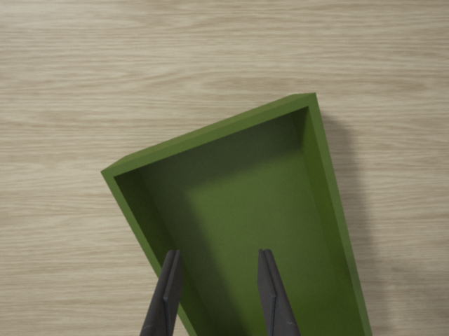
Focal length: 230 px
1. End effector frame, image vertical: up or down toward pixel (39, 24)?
up
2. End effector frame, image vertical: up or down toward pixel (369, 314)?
down
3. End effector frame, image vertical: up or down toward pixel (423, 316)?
down
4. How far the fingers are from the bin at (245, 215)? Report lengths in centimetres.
16 centimetres
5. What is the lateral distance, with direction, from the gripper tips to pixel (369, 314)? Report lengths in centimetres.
right: 19 centimetres
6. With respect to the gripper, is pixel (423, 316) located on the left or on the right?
right
